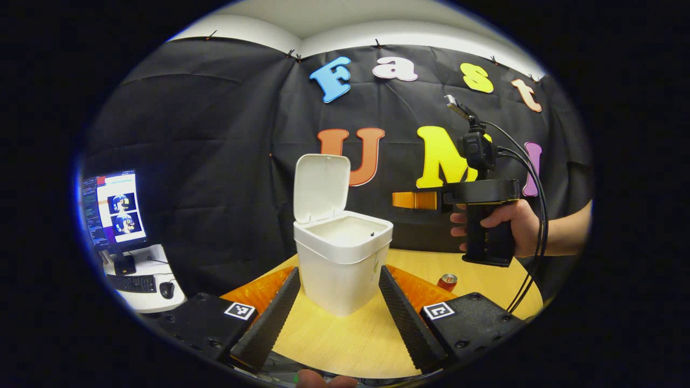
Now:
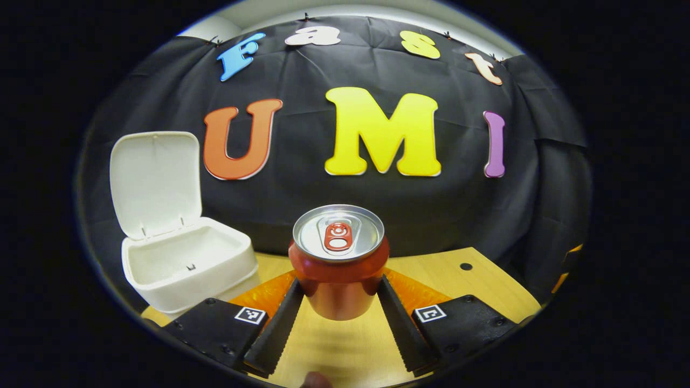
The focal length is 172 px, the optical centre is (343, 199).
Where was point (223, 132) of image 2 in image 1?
[338, 149]
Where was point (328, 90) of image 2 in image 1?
[418, 128]
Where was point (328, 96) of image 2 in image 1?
[418, 132]
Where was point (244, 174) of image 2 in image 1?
[357, 183]
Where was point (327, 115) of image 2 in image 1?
[418, 146]
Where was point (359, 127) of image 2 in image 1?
[440, 157]
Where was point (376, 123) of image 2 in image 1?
[451, 156]
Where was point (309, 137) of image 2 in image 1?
[406, 161]
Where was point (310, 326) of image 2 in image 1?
hidden
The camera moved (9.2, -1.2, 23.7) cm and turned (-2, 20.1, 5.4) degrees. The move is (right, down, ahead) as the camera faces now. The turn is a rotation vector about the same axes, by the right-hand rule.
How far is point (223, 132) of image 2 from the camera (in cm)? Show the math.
In image 1: (338, 149)
Lens distortion: too large to triangulate
Depth ~ 41.9 cm
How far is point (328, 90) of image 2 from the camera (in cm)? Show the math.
In image 1: (418, 128)
Lens distortion: too large to triangulate
Depth ~ 41.3 cm
